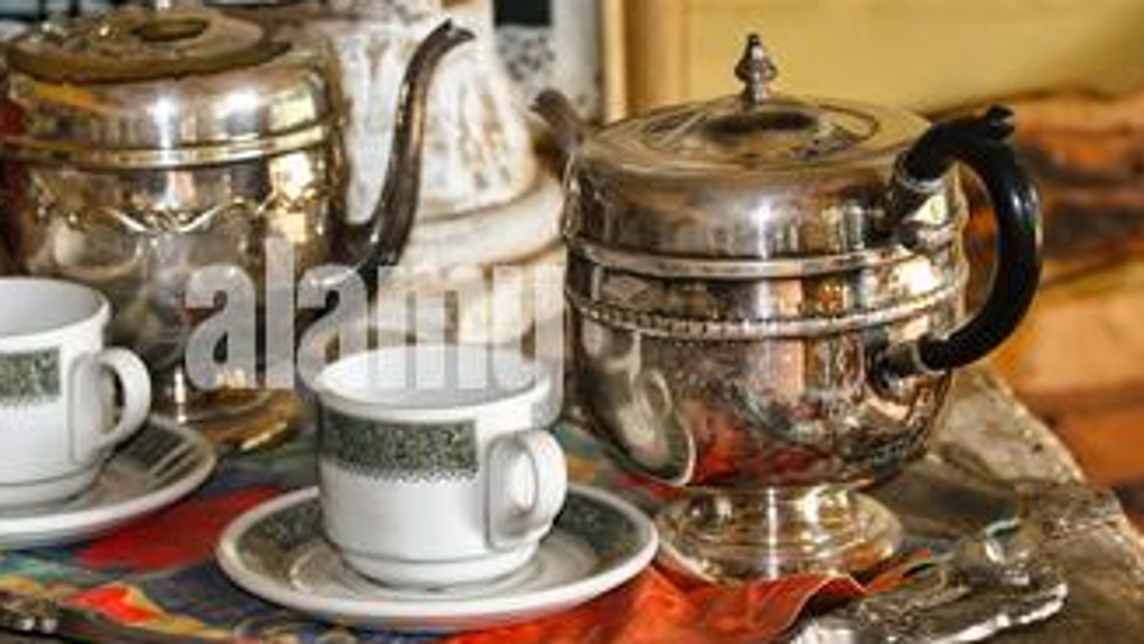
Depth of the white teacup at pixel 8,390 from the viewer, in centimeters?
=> 155.1 cm, roughly.
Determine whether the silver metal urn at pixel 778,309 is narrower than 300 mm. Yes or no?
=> Yes
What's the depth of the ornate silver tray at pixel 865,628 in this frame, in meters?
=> That's 1.469 m.
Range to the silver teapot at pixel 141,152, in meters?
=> It's roughly 1.606 m from the lens.
